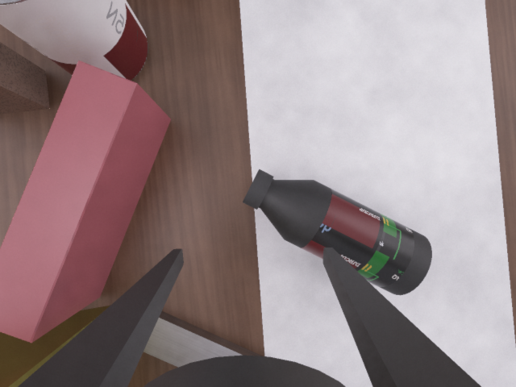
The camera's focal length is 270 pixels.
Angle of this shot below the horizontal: 87 deg
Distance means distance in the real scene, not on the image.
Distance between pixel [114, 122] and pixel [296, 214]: 0.133 m
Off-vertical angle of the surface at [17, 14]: 0 deg
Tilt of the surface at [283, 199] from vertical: 64 deg
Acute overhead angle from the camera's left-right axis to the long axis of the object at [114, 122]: 69 deg
